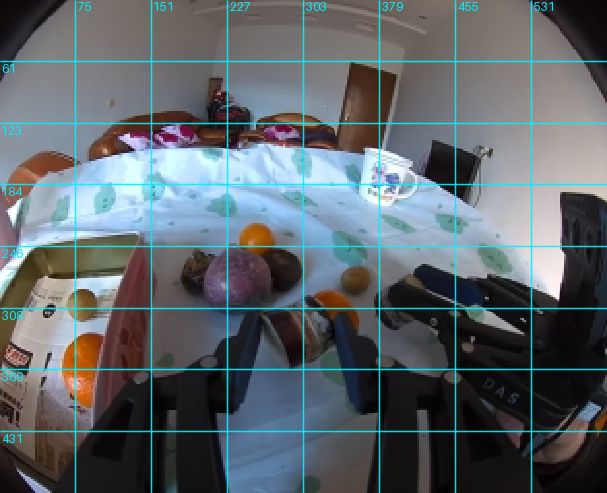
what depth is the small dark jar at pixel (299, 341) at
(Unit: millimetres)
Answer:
106 millimetres
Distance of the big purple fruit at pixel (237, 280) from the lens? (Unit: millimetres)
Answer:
144 millimetres
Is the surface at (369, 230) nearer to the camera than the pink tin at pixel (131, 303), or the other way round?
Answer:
the pink tin at pixel (131, 303)
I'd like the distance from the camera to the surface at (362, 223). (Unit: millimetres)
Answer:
330 millimetres
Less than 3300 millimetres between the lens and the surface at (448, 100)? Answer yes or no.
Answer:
yes
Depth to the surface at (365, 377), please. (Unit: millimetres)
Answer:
71 millimetres
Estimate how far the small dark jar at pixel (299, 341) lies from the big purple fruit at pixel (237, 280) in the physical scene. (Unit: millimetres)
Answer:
60 millimetres
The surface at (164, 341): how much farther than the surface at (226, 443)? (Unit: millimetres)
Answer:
46 millimetres
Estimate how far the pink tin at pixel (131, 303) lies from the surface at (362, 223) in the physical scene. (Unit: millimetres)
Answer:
304 millimetres
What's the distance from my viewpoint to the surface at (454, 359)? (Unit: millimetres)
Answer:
81 millimetres
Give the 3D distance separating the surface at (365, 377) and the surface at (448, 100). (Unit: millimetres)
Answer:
3028 millimetres
